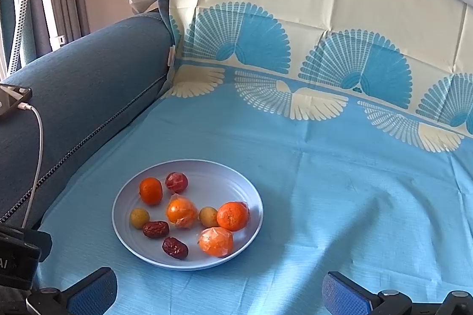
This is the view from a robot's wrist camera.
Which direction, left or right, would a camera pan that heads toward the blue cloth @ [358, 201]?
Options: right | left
right
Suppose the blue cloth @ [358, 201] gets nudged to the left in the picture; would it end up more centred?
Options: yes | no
yes
